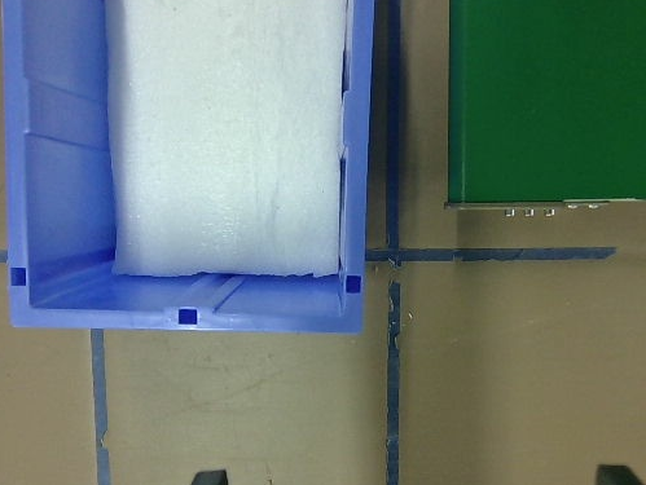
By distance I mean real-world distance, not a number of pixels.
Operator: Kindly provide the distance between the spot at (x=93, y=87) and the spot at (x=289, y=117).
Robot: 13.5 cm.
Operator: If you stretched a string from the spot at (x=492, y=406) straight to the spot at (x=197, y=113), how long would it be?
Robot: 33.3 cm.
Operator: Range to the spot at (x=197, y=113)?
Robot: 44.7 cm.
